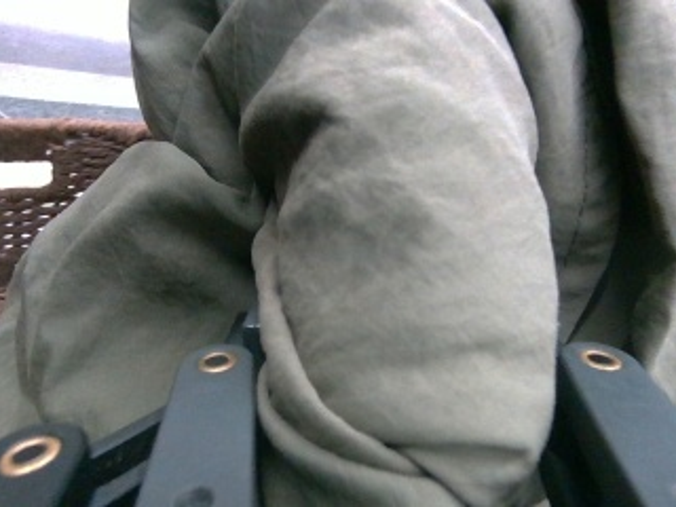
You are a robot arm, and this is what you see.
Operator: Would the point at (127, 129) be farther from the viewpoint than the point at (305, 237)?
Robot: Yes
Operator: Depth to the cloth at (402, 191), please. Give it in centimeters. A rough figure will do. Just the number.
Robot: 7
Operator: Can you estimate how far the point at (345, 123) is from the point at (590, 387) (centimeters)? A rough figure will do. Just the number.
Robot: 5
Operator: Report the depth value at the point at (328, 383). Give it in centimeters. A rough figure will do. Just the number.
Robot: 7
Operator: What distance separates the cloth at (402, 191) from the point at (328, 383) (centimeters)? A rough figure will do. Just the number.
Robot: 3
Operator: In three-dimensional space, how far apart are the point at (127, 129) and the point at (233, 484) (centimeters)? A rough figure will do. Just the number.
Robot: 29
